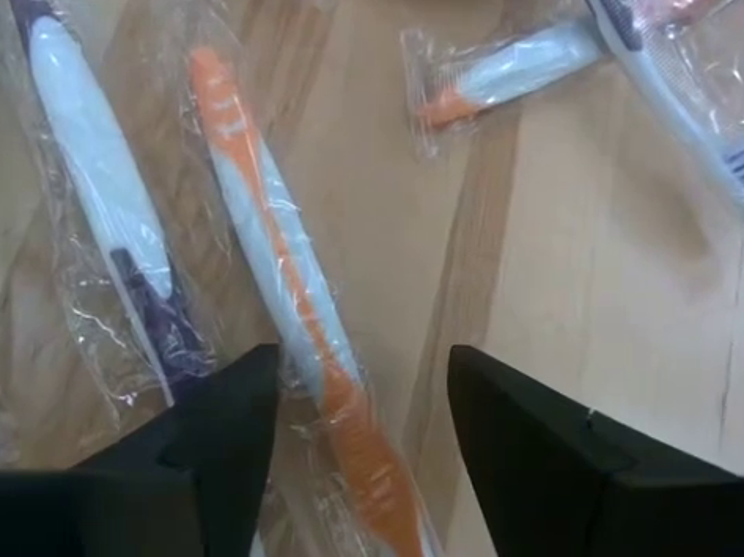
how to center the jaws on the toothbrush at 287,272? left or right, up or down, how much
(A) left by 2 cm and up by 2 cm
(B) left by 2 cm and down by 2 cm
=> A
